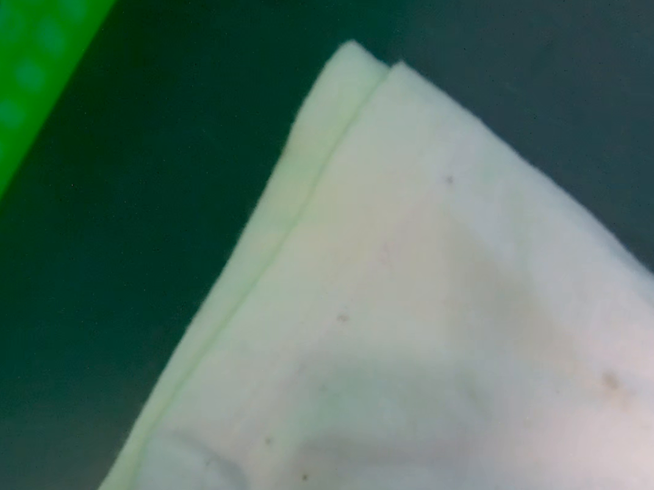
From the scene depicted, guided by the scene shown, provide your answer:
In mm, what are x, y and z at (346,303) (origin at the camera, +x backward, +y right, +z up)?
(-97, 5, -14)

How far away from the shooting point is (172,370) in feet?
0.322

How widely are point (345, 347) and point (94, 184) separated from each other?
0.228 ft

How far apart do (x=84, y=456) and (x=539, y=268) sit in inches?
4.57

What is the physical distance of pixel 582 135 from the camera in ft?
0.339

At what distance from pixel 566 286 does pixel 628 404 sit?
3.2cm

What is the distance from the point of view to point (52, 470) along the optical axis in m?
0.097

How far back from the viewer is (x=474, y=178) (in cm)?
10.0

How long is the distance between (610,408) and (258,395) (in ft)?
0.284

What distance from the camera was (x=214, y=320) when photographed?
10.0 cm

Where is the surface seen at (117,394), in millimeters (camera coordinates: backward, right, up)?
(-98, -49, -33)

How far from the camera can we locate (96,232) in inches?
4.09

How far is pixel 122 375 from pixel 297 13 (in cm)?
9.2

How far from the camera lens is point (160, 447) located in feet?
0.309

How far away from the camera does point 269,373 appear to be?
3.78 inches

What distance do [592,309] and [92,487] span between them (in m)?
0.126

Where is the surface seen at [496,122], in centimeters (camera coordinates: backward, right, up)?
(-10.4, 4.4, 2.9)

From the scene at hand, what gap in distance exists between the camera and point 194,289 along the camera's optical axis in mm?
101
